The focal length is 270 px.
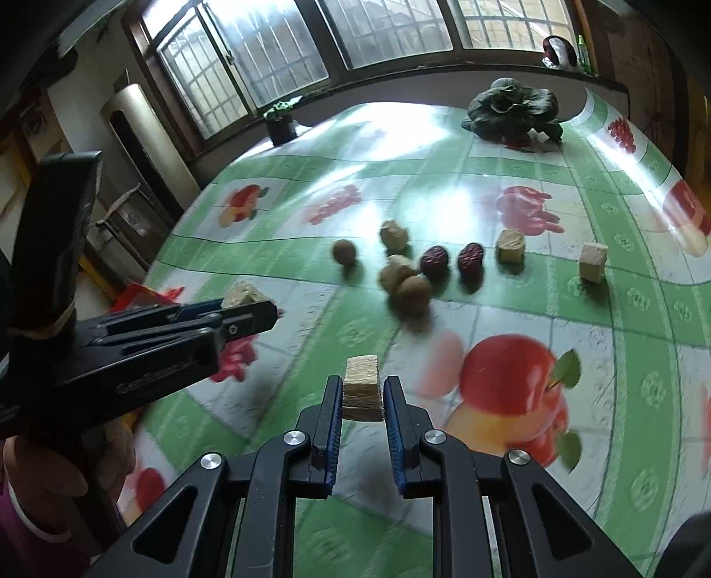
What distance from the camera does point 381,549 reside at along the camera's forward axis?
9.7 centimetres

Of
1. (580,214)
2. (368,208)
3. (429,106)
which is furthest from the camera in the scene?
(429,106)

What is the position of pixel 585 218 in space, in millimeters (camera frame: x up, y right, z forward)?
(91, 212, 178)

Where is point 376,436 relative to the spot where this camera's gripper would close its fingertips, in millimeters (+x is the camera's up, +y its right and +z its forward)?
(-28, 9, 8)

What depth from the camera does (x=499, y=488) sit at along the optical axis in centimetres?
6.2

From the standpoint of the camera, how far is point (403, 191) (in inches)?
11.33

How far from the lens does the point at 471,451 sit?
7.5 centimetres

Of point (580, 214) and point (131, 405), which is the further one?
point (580, 214)

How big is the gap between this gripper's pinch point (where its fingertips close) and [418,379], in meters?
0.040

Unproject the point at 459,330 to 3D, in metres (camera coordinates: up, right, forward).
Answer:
(-0.009, 0.062, 0.161)

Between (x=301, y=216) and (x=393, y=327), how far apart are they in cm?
22.0

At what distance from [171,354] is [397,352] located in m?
0.125

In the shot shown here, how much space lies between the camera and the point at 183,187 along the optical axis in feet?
5.029

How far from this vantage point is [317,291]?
226mm

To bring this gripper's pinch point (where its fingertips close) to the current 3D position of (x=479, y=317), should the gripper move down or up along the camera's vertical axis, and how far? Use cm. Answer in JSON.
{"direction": "up", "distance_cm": 3.6}

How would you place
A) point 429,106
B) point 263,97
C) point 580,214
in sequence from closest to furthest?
1. point 580,214
2. point 429,106
3. point 263,97

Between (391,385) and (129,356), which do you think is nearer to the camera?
(129,356)

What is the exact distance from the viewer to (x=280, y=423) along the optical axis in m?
0.159

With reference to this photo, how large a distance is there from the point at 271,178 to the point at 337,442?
44.4 cm

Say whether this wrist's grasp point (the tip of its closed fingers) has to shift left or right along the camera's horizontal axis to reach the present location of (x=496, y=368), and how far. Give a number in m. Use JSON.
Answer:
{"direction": "right", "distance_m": 0.076}

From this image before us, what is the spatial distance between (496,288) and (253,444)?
0.192 meters

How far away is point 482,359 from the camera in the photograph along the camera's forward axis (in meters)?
0.144

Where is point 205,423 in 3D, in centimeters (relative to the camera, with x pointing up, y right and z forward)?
(-8.3, -11.7, 17.6)

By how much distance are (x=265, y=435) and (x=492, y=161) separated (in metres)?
0.385

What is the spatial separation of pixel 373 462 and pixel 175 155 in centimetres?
223.7

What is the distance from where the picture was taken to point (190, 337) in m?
0.092

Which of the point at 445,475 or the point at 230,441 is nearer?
the point at 445,475
